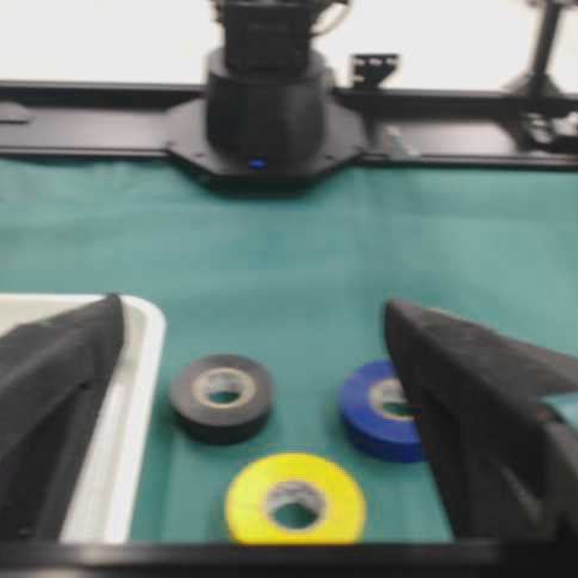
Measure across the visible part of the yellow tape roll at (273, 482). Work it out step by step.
Actual size ≈ 7.7 cm
Edges: (226, 498), (363, 498)
Size in the image = 363 − 226 = 137 px
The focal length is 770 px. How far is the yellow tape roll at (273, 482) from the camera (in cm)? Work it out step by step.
Distance from the camera = focal length × actual size / size in the image = 770 × 7.7 / 137 = 43.3 cm
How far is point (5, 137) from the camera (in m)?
0.84
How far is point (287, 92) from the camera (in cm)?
73.5
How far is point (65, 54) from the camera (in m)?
2.71
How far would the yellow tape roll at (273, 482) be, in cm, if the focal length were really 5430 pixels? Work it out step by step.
Distance from the camera = focal length × actual size / size in the image = 5430 × 7.7 / 137 = 305.2 cm
